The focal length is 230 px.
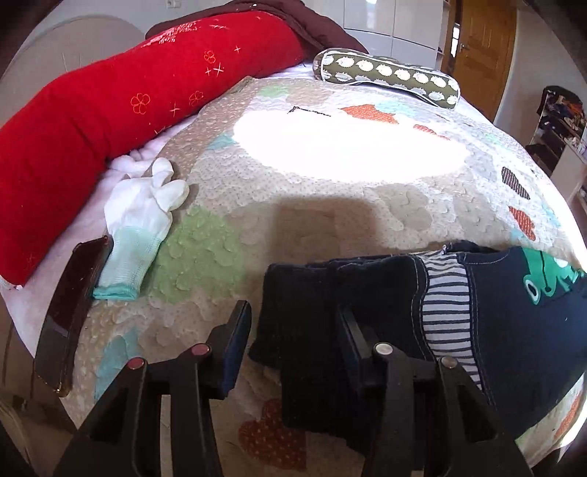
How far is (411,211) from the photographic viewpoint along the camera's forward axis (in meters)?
0.188

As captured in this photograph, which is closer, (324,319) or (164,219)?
(324,319)

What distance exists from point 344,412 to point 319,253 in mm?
111

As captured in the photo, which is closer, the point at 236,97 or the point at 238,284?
the point at 238,284

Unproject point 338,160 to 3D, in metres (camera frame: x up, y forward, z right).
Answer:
(0.096, 0.235, 0.051)

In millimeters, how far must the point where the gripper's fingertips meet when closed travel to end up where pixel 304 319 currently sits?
15

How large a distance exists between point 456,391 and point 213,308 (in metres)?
0.143

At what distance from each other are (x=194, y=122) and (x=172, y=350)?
1.205 ft

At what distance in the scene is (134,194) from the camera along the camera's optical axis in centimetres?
17.3

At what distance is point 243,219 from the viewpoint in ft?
0.606

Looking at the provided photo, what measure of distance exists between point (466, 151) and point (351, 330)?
0.378 meters

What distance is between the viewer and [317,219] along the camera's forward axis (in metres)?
0.184

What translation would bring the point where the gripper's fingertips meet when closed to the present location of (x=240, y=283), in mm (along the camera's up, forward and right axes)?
(10, 23, -36)

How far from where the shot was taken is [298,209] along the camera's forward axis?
0.191 metres

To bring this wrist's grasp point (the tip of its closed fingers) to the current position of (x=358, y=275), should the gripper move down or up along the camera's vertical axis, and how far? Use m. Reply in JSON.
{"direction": "up", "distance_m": 0.019}

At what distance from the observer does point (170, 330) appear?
12.9cm

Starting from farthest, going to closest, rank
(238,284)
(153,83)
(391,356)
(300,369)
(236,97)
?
(236,97) > (153,83) > (238,284) > (300,369) > (391,356)

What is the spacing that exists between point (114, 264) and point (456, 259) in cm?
26.3

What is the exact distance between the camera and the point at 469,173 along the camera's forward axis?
0.230m

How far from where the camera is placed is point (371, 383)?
6.2 centimetres

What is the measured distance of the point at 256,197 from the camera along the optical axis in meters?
0.198

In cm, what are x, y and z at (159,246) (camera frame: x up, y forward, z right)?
(0.0, 16.9, -11.3)

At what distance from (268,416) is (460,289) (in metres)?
0.138

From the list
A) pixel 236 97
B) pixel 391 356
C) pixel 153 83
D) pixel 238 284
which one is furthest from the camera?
pixel 236 97

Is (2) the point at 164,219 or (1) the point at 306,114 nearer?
(2) the point at 164,219

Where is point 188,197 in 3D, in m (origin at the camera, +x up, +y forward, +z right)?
(0.048, 0.201, -0.101)

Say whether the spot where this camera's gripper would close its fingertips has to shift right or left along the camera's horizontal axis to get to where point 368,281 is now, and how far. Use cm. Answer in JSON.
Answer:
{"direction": "right", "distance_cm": 4.3}
